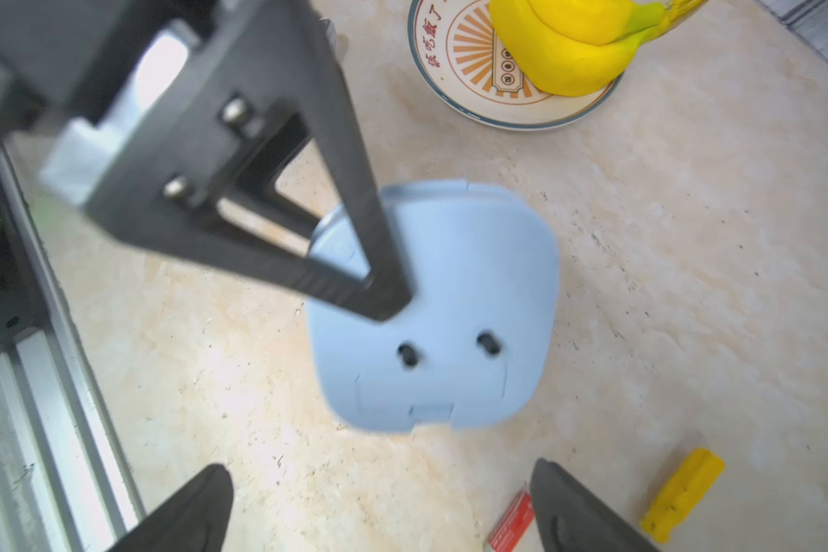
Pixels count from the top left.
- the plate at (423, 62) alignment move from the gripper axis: 3.3 cm right, 13.0 cm up.
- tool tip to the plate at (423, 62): 30.0 cm.
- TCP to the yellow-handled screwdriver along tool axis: 6.7 cm.
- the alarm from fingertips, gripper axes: 2.5 cm right, 4.5 cm up, 2.7 cm forward.
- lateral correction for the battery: Right.
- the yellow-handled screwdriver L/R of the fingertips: Right.
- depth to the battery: 20.8 cm.
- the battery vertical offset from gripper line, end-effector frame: 13.4 cm down.
